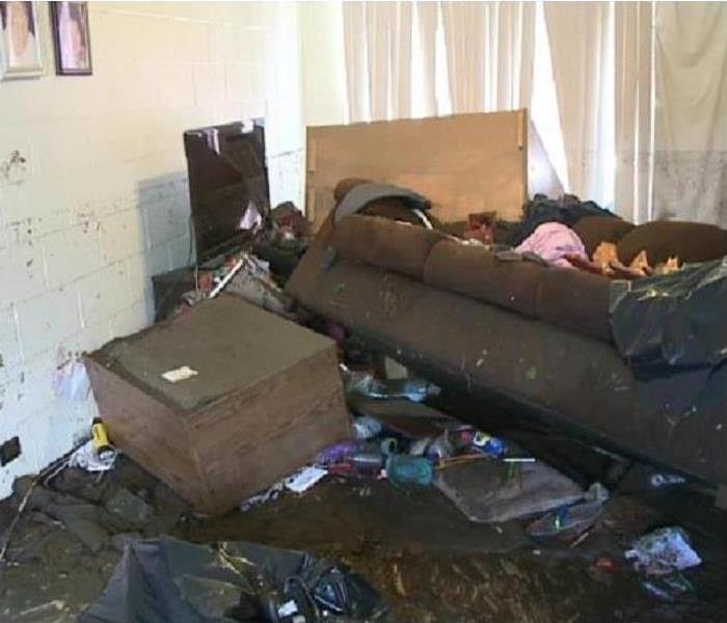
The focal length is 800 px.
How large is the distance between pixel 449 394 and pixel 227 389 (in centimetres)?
101

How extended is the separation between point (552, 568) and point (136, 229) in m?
2.21

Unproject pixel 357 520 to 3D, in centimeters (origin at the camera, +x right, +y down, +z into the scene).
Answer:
(-2, 66, 254)

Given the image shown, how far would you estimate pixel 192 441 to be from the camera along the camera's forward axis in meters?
2.46

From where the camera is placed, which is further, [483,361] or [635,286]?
[483,361]

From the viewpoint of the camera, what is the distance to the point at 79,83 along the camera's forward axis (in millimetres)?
3045

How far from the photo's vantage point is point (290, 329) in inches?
116

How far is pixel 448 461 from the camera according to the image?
2.78 m

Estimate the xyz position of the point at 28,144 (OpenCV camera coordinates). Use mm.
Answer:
(-1160, -577, 2783)

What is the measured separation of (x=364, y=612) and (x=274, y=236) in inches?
100

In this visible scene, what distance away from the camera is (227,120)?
4281 mm

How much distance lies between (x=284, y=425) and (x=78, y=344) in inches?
37.9

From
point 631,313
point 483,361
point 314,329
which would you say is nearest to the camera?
point 631,313

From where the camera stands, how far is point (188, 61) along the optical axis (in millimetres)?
3865

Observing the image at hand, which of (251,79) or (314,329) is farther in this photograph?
(251,79)

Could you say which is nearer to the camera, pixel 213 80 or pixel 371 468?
pixel 371 468

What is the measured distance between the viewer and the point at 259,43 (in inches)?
181

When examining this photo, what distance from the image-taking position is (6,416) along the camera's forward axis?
2.74 metres

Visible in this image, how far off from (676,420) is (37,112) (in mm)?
2321

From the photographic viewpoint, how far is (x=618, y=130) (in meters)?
4.68

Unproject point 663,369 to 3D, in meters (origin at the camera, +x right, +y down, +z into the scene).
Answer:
(0.83, 0.16, 2.22)

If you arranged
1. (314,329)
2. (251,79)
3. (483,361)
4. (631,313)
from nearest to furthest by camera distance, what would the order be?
(631,313), (483,361), (314,329), (251,79)

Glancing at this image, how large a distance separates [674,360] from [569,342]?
0.38 m
